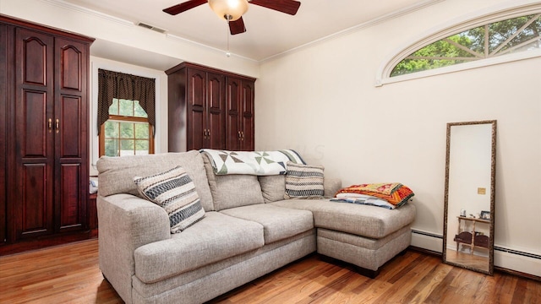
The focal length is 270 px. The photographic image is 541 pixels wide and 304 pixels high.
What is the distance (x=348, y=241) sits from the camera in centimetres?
232

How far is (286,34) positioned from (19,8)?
111 inches

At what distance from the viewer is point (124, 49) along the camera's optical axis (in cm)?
346

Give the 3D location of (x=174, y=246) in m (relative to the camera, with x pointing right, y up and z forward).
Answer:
(-0.55, -0.54, 1.56)

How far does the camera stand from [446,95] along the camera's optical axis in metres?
2.68

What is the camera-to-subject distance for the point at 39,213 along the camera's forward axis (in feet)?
9.30

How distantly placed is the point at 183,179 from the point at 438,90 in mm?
2558

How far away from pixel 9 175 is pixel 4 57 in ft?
3.73

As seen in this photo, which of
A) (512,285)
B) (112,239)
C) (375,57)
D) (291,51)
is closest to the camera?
(112,239)

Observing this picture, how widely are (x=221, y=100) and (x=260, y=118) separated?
0.75 m

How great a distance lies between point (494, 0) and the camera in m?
2.41

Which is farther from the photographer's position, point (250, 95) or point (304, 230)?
point (250, 95)

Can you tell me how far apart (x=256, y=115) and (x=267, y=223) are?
297 cm

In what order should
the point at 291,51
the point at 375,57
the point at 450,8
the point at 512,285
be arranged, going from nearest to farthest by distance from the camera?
the point at 512,285 < the point at 450,8 < the point at 375,57 < the point at 291,51

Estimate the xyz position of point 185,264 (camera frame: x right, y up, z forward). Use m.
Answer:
(-0.49, -0.65, 1.58)

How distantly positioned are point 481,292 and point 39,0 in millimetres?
4684

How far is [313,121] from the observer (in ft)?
12.8

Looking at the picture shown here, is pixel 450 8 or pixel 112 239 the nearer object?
pixel 112 239

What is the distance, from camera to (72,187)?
9.90 feet

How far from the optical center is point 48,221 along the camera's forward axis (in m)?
2.88

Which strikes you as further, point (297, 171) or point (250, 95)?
point (250, 95)

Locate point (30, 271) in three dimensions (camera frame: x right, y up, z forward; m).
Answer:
(-2.00, -1.00, 2.28)

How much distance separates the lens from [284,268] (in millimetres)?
2367
